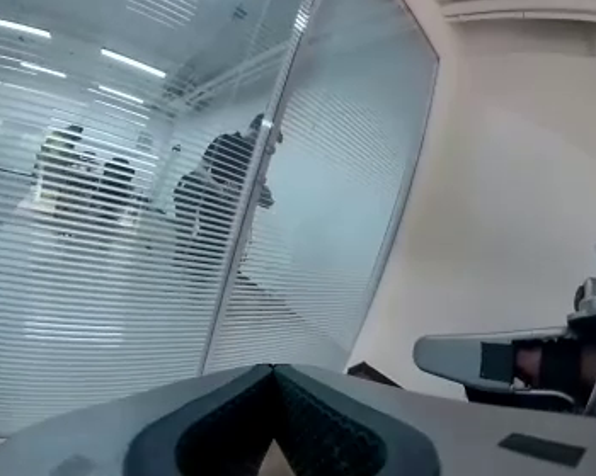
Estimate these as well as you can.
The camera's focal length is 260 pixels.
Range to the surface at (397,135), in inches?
Approximately 52.0 in
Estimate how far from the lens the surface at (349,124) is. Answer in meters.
Approximately 1.058 m
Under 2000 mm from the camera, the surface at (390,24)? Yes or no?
Yes
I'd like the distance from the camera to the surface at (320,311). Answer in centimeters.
Approximately 127.5 cm
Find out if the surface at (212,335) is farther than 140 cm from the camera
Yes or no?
No
